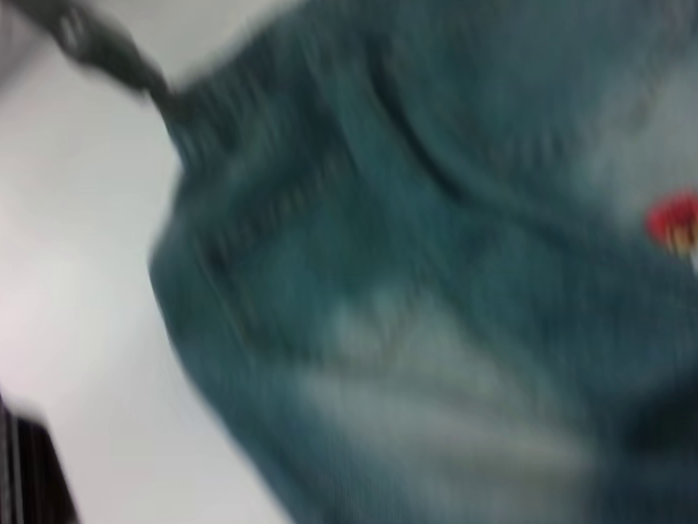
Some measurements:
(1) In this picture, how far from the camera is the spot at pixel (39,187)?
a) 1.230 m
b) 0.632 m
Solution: b) 0.632 m
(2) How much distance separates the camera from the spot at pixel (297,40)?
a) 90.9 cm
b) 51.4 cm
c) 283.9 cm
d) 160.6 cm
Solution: b) 51.4 cm
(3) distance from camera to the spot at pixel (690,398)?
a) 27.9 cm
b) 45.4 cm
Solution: a) 27.9 cm
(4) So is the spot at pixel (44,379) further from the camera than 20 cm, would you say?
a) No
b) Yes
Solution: b) Yes
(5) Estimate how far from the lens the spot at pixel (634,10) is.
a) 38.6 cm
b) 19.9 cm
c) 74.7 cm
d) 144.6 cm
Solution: a) 38.6 cm
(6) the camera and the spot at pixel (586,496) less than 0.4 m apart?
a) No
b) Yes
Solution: b) Yes
